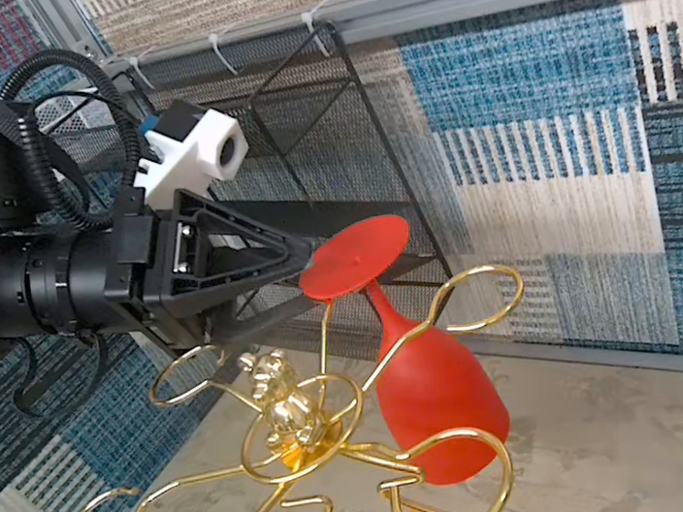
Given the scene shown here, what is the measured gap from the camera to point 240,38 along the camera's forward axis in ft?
2.222

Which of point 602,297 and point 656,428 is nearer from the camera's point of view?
point 656,428

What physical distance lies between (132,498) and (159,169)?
2.154ft

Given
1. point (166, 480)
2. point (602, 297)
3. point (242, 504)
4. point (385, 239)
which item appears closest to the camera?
point (385, 239)

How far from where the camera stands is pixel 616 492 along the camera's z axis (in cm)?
53.3

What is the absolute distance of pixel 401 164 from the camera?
723 mm

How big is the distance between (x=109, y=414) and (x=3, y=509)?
150mm

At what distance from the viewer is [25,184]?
39.7 centimetres

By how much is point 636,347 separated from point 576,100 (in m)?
0.275

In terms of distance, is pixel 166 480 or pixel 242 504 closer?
pixel 242 504

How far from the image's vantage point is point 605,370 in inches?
25.45

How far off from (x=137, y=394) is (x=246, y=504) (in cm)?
25.9

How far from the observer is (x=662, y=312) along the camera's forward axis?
2.070 ft

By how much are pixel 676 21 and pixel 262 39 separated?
373mm

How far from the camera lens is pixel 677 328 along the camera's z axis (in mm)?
629

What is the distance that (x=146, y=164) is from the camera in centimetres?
40.4

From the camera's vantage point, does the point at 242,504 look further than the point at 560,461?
Yes

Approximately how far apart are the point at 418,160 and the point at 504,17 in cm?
18.6

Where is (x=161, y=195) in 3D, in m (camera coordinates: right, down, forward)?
(-0.096, -0.030, 0.394)

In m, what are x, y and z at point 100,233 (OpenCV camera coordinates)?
(-0.129, -0.010, 0.396)

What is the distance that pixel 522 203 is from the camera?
658 millimetres

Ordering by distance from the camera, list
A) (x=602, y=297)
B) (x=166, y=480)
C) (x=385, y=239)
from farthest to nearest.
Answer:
(x=166, y=480) > (x=602, y=297) > (x=385, y=239)

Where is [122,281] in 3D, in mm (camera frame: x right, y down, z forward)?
(-107, 14, 358)
